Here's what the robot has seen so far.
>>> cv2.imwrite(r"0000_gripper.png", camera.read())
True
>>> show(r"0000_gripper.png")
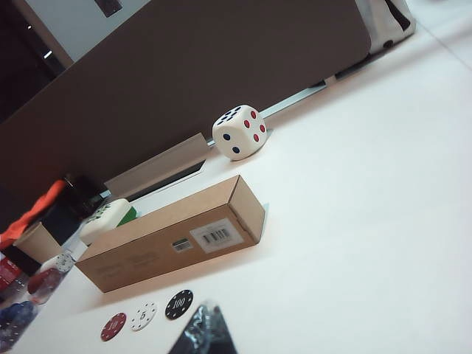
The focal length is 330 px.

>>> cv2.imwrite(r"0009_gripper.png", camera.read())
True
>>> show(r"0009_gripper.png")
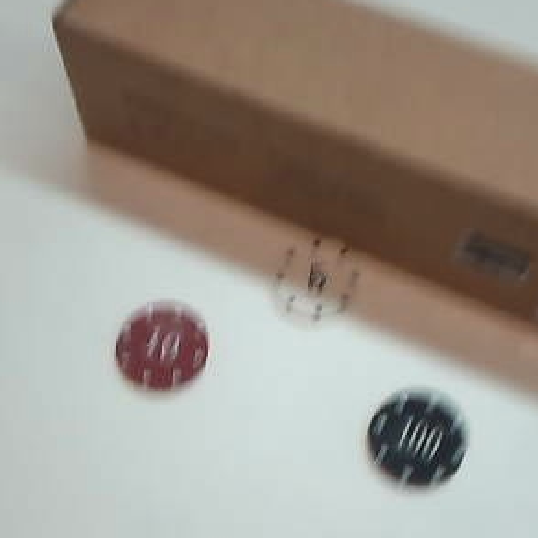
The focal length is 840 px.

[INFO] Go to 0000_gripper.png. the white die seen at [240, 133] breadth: 110 millimetres
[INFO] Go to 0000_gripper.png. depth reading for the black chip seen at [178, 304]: 394 millimetres
